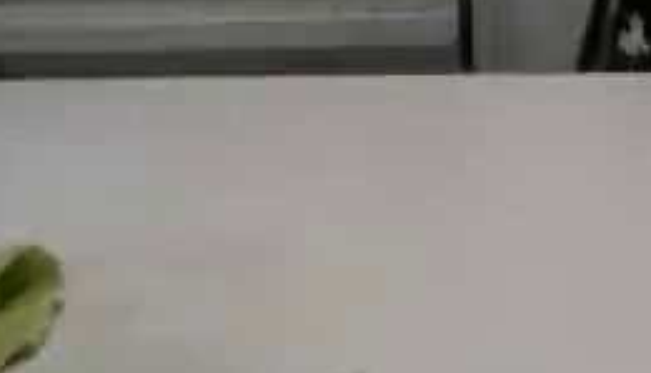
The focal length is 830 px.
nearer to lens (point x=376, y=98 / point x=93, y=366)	point x=93, y=366
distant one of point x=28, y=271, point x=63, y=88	point x=63, y=88
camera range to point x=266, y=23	1.129 m
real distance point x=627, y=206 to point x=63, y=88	0.469 m
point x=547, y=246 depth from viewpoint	0.393 m
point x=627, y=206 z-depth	0.421 m
